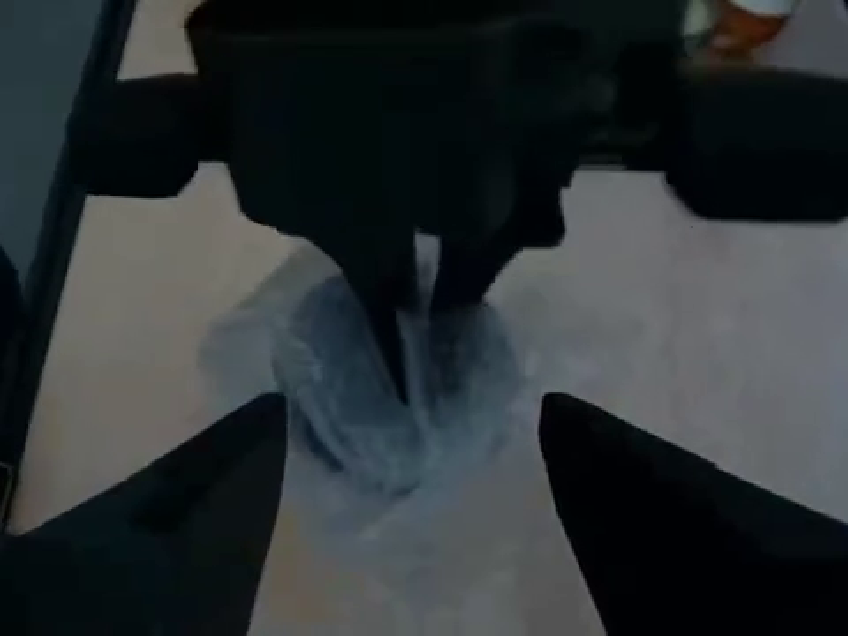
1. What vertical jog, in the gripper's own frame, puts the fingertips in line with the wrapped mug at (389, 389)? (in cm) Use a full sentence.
In the tool frame, the vertical correction needed to align with the wrapped mug at (389, 389) is 3.2 centimeters down.
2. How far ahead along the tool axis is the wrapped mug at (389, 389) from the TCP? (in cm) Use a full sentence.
Along the gripper's pointing direction, the wrapped mug at (389, 389) lies ahead of the fingertips by 7.3 centimeters.
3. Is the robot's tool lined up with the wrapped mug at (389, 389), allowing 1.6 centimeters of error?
no
